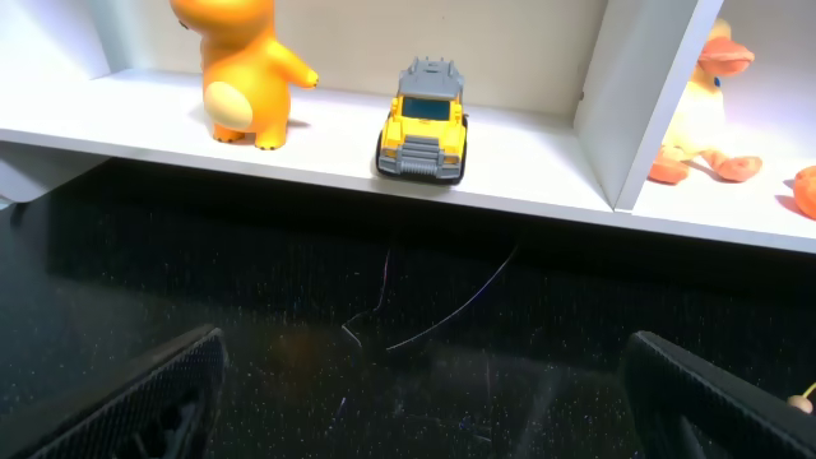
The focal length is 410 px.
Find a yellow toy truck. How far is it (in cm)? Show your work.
Pixel: (423, 135)
Edge pixels: (389, 114), (467, 125)
Size in the image = √((467 - 389)² + (125 - 114)²) = 79 px
Real size ≈ 5.5 cm
Depth = focal length × real size / size in the image = 410 × 5.5 / 79 = 28.5 cm
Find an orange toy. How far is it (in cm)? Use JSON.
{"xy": [806, 177], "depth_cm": 31.0}
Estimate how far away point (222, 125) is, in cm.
32.3
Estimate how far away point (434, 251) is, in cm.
38.8
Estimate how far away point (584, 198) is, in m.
0.300
